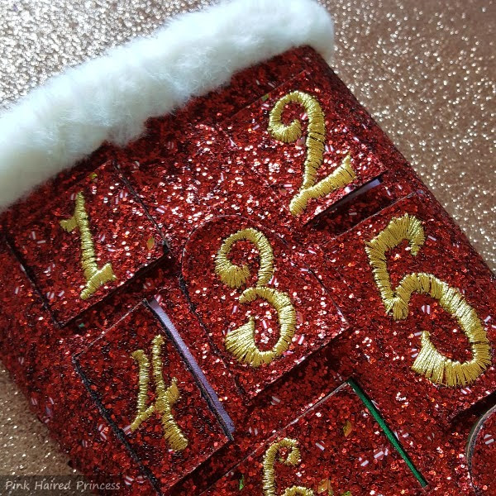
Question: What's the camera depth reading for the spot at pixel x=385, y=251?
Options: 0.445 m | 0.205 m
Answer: 0.205 m

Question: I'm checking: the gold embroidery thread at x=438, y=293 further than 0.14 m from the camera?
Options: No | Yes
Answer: Yes

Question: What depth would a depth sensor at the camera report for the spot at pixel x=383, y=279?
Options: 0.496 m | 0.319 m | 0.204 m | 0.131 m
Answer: 0.204 m

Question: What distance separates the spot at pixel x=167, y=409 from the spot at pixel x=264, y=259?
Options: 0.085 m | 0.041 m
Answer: 0.041 m

